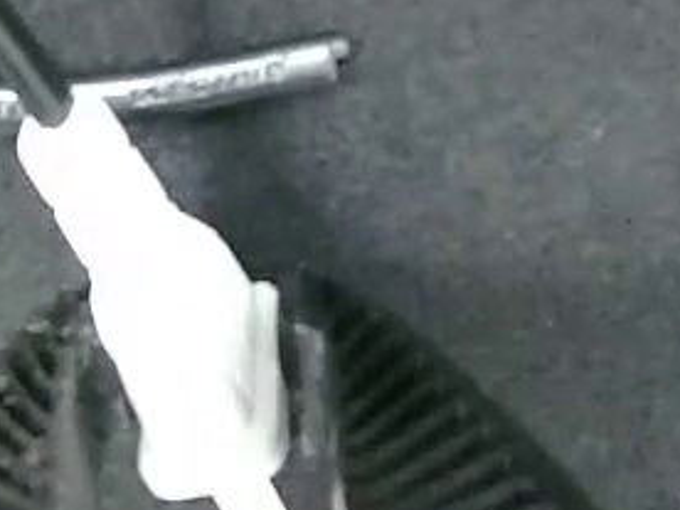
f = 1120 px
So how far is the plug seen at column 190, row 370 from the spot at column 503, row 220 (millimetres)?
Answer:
38mm
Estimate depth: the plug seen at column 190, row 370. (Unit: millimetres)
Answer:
111mm
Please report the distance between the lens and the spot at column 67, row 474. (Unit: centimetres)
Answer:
9.9cm
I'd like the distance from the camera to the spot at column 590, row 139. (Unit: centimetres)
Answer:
11.9cm
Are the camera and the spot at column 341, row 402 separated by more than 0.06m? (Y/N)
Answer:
Y
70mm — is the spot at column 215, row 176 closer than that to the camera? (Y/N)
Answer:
N
